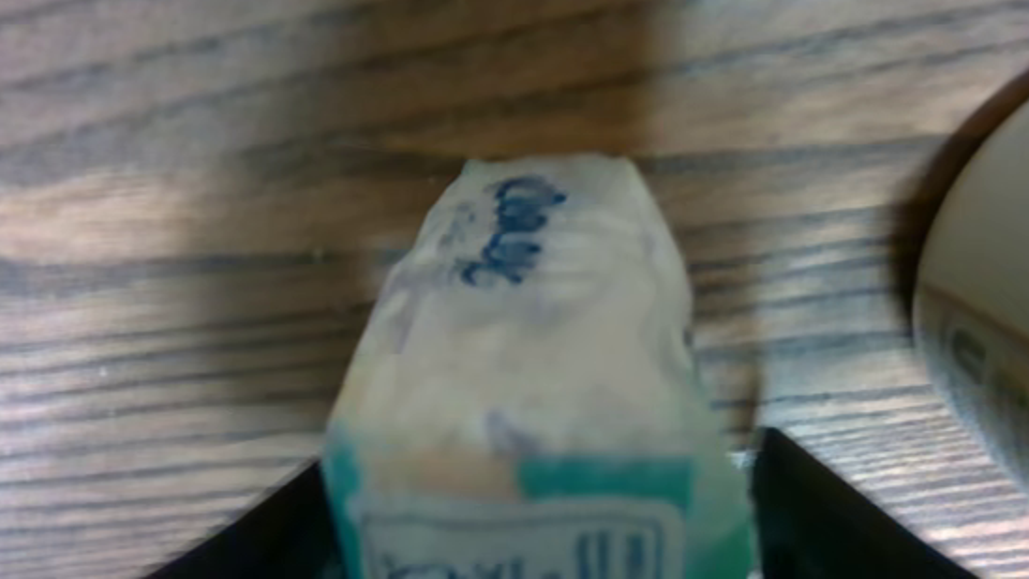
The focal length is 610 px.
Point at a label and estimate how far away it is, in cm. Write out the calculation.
Position in the image: (596, 538)
Edge pixels: (360, 537), (683, 537)
Size in the image = 683 - 360 = 323 px
Actual size ≈ 3.1 cm
Depth = focal length × actual size / size in the image = 610 × 3.1 / 323 = 5.9 cm
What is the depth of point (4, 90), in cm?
7.2
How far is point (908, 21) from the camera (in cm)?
7.4
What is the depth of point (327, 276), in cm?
8.4
